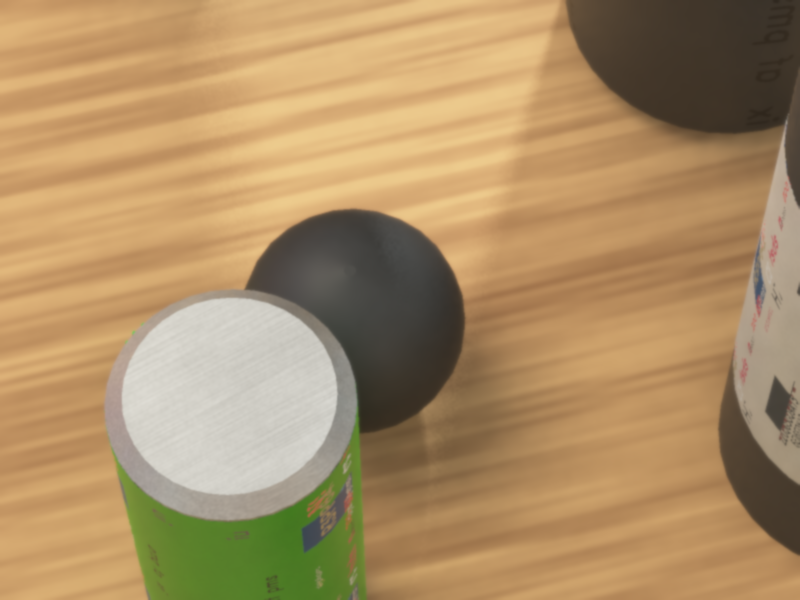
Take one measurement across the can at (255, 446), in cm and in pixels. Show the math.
Real span ≈ 5.2 cm
Edge pixels: (112, 453), (358, 441)
Span in the image = √((358 − 112)² + (453 − 441)²) = 246 px
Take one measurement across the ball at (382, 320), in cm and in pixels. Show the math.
Real span ≈ 5.4 cm
Edge pixels: (303, 221), (439, 391)
Span in the image = √((439 − 303)² + (391 − 221)²) = 218 px
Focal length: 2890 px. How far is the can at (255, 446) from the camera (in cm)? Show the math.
Depth = focal length × real span ÷ span in the image = 2890 × 5.2 ÷ 246 = 61.1 cm
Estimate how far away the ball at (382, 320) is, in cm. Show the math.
Depth = focal length × real span ÷ span in the image = 2890 × 5.4 ÷ 218 = 71.6 cm
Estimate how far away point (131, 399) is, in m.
0.601
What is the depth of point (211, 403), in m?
0.601
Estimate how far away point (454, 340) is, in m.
0.715
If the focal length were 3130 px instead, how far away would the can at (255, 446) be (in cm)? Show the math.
Depth = focal length × real span ÷ span in the image = 3130 × 5.2 ÷ 246 = 66.2 cm
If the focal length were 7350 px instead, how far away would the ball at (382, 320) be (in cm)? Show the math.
Depth = focal length × real span ÷ span in the image = 7350 × 5.4 ÷ 218 = 182.1 cm
